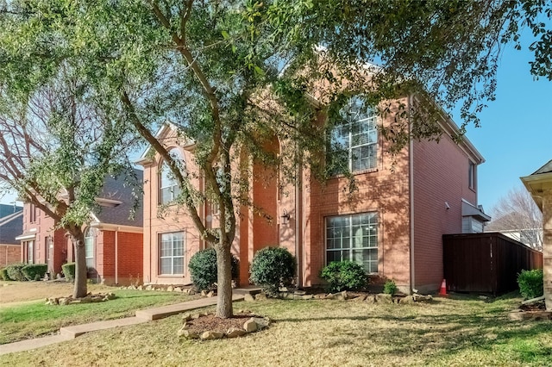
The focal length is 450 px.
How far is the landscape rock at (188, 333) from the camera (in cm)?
827.3
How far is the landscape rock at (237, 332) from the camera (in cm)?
825.0
